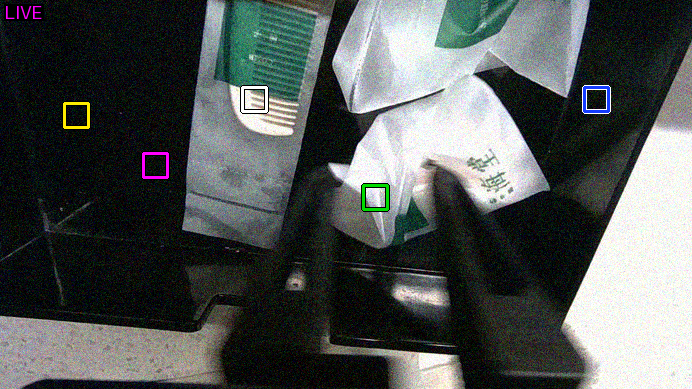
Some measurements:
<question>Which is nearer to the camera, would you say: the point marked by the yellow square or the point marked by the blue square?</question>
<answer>Pretty sure it's the point marked by the blue square.</answer>
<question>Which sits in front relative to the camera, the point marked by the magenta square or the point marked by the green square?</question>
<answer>I'd say the point marked by the green square.</answer>
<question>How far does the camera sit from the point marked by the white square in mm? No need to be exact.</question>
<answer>About 133 millimeters from the camera.</answer>
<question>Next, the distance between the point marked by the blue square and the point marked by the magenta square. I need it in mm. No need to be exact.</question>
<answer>approx 158 millimeters</answer>
